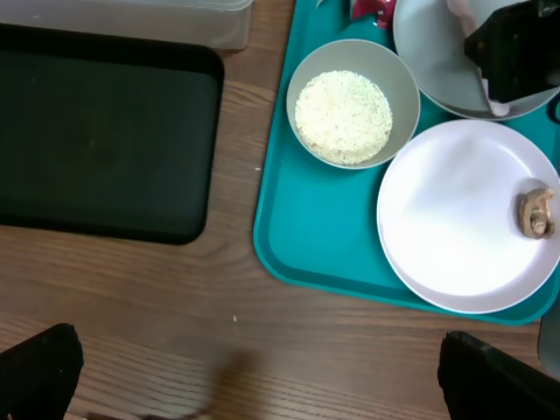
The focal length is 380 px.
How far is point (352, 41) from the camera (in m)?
0.35
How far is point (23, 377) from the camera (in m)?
0.07
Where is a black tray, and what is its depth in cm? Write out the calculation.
Location: (74, 139)
Endpoints: (57, 230), (80, 33)
Span in pixels = √((80 - 57)² + (230 - 33)²) = 198 px
Actual span ≈ 19.8 cm
Distance from the camera = focal length · actual span / span in pixels = 380 · 19.8 / 198 = 38.0 cm
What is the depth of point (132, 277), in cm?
37.9
